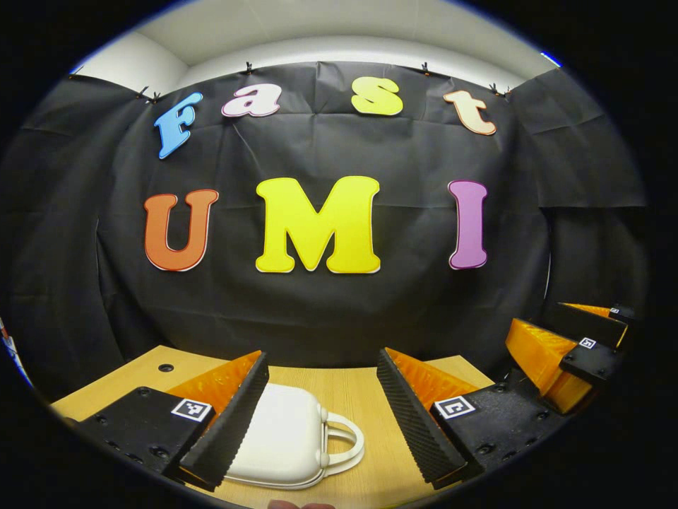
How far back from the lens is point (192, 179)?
56.4 centimetres.
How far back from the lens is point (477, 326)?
64.1 centimetres.
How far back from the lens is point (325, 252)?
58.3 centimetres.
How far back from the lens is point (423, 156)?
60.8 centimetres.
